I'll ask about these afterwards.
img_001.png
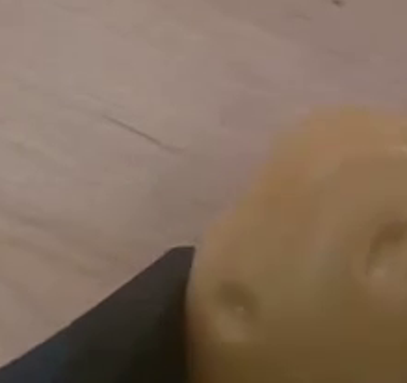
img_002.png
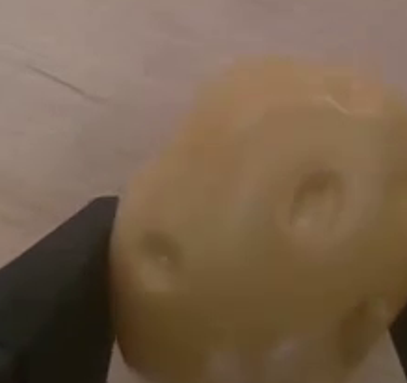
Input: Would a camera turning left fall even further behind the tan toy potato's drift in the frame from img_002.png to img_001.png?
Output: Yes.
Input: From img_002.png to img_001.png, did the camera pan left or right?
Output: Left.
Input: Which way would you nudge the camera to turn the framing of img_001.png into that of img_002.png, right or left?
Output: Right.
